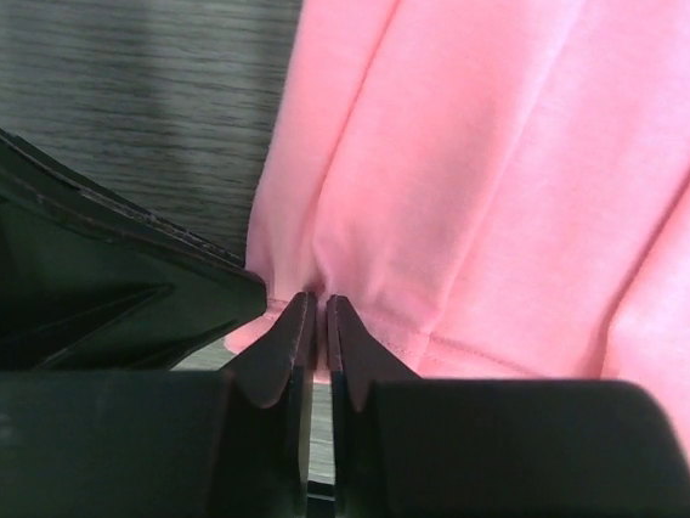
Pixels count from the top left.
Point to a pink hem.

(474,362)

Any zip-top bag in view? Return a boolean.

False

